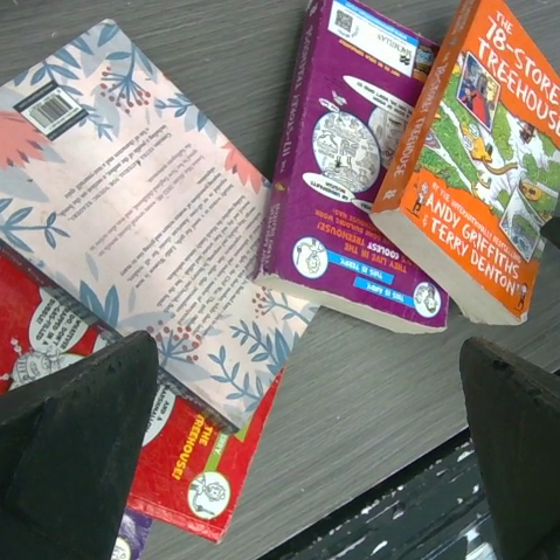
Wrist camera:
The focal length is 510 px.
[request] If the purple book seen at (331, 262) were nudged slightly to the right from the camera's view, would the purple book seen at (331, 262) and the orange book seen at (465, 204) end up further apart or closer together?
A: further apart
B: closer together
[reply] B
[request] If the orange book seen at (465, 204) and the purple book seen at (331, 262) swapped places, which way would the orange book seen at (465, 204) have to move across the image, left or right?
A: left
B: right
[reply] A
